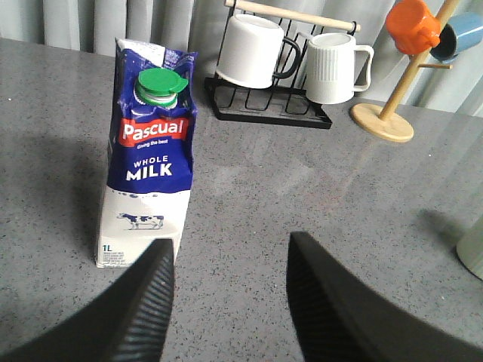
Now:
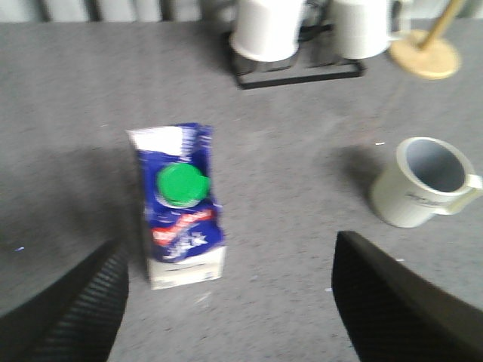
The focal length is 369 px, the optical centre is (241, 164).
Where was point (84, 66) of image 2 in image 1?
[68, 78]
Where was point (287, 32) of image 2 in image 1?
[265, 63]
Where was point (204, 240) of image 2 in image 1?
[169, 170]
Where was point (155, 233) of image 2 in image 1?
[125, 126]
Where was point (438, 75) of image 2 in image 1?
[396, 138]
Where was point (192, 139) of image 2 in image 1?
[175, 62]
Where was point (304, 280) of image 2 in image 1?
[269, 280]
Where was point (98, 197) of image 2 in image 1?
[53, 175]
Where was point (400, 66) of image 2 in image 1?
[363, 129]
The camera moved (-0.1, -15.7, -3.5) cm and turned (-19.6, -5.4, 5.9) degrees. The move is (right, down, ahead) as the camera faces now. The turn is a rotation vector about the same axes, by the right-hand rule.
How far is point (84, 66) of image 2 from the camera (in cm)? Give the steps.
In image 1: (68, 78)
Lens distortion: small
Without the rotation = (68, 78) rotated by (19.6, 5.4, -5.9) degrees = (72, -45)
Parallax in y = -45 - 66 = -111 px
Pixels from centre = -45 - 164 = -209 px
Depth = (focal length * move down - pixels from centre * move ahead) / parallax = (369 * (-15.7) - (-209) * (-3.5)) / (-111) = (-5793.3 - 731.5) / (-111) = -6524.8 / (-111) = 58.8 cm
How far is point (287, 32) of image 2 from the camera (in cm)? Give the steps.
In image 1: (265, 63)
Lens distortion: small
Without the rotation = (265, 63) rotated by (19.6, 5.4, -5.9) degrees = (288, -100)
Parallax in y = -100 - 32 = -132 px
Pixels from centre = -100 - 164 = -264 px
Depth = (focal length * move down - pixels from centre * move ahead) / parallax = (369 * (-15.7) - (-264) * (-3.5)) / (-132) = (-5793.3 - 924) / (-132) = -6717.3 / (-132) = 50.9 cm
